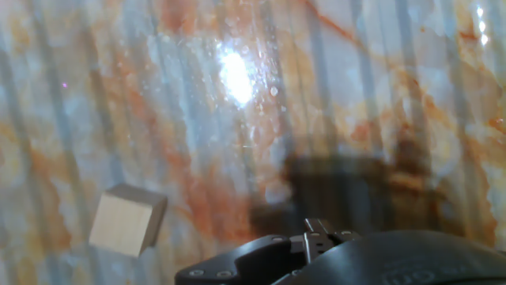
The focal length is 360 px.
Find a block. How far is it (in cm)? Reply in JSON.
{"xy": [129, 214], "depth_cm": 33.0}
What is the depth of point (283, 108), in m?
0.370
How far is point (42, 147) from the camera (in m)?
0.374
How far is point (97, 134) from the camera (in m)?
0.372
